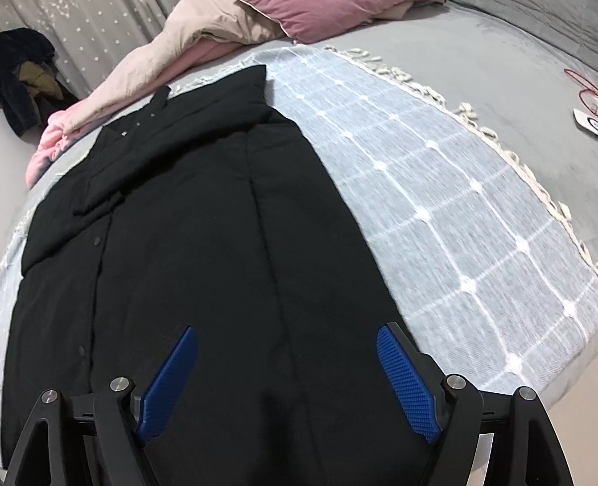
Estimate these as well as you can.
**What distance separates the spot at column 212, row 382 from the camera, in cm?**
17.0 cm

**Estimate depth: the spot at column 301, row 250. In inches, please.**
8.4 in

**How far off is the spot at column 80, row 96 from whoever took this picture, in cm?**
142.4 cm

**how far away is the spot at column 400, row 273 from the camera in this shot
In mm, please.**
200 mm

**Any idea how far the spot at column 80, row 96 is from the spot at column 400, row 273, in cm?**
246.9 cm

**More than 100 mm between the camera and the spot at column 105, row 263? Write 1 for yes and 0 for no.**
1

